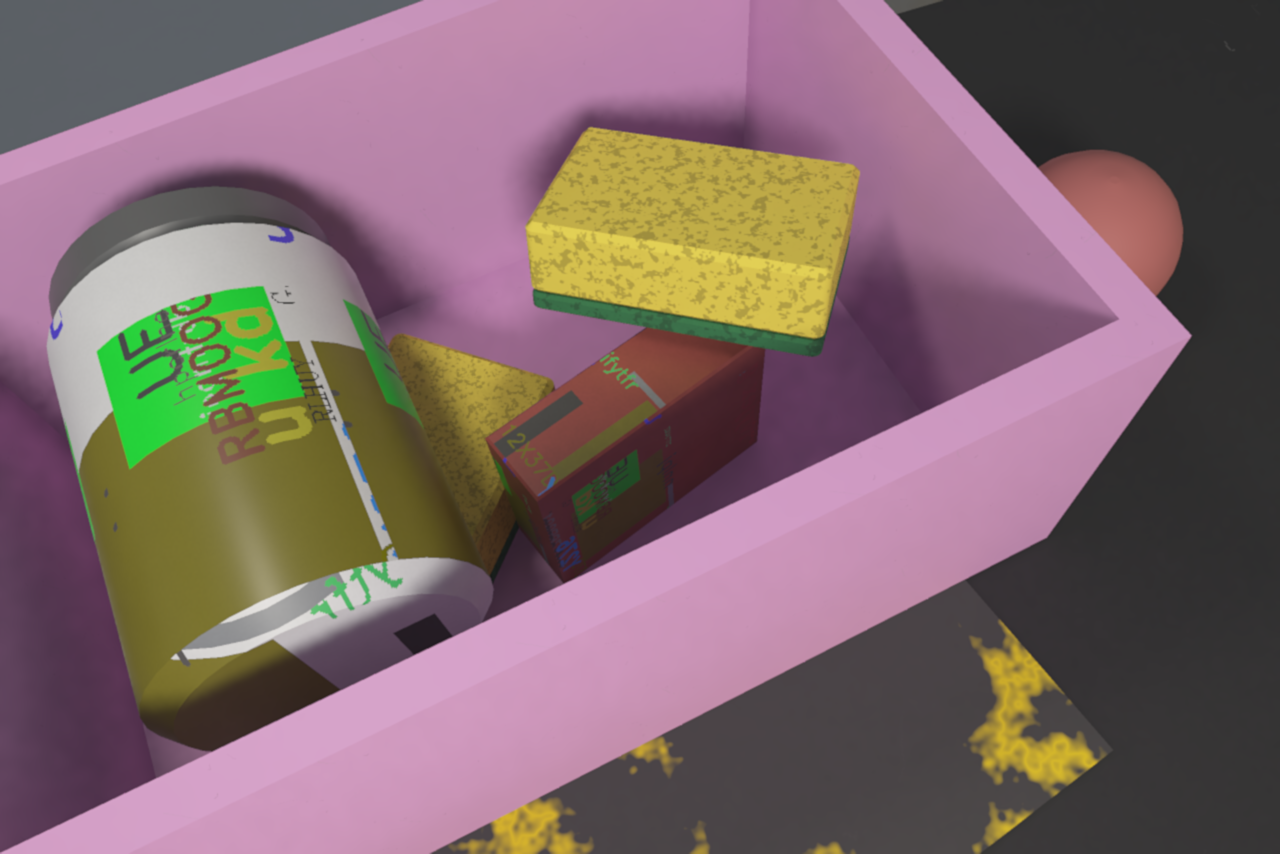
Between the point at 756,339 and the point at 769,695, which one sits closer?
the point at 756,339

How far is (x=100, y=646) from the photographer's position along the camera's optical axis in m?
0.329

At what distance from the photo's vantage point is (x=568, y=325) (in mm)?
400

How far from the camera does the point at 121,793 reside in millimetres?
298

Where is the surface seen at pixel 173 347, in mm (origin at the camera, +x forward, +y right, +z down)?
(258, -114, -19)

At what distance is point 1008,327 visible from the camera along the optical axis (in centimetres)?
29.7

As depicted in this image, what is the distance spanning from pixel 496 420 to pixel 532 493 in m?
0.057

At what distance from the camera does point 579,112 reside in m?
0.367

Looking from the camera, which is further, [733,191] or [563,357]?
[563,357]

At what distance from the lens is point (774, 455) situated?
14.50 inches

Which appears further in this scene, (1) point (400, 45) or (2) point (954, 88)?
(1) point (400, 45)

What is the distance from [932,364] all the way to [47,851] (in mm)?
276

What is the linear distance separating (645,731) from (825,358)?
0.151m

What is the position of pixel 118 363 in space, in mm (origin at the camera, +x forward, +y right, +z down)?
(260, -128, -16)

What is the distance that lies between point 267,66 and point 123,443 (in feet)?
0.403

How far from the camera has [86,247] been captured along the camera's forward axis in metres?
0.283

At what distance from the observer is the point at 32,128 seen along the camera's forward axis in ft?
5.140
